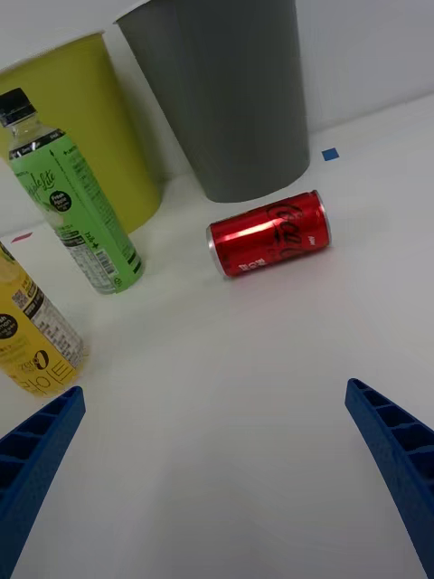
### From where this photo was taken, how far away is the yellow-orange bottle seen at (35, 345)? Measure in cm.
~27.4 centimetres.

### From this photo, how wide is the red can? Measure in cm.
~5.0 centimetres.

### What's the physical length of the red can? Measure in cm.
~10.3 centimetres.

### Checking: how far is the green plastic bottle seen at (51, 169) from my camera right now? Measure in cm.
~31.2 centimetres.

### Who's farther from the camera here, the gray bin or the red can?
The gray bin.

